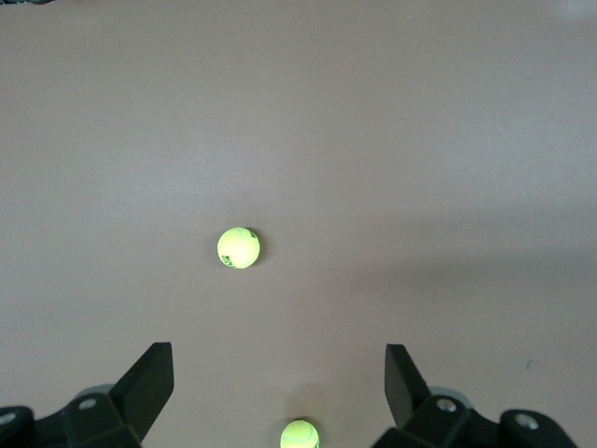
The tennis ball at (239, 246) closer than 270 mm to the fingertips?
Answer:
no
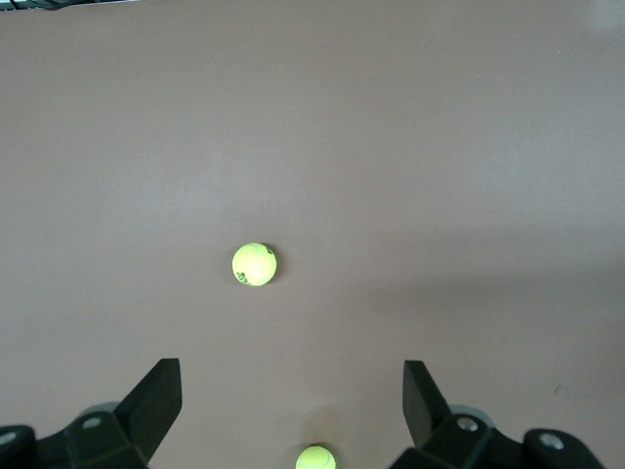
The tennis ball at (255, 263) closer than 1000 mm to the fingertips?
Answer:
yes
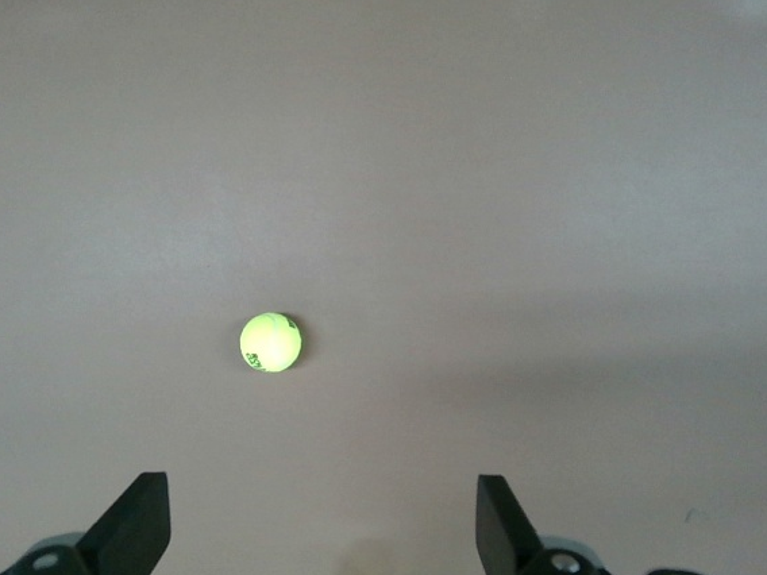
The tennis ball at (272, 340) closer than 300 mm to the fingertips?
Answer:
no
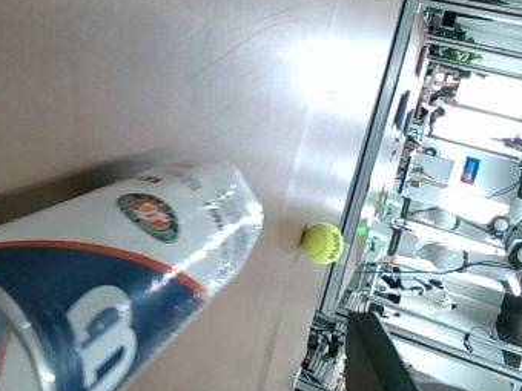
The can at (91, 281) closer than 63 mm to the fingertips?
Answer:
yes
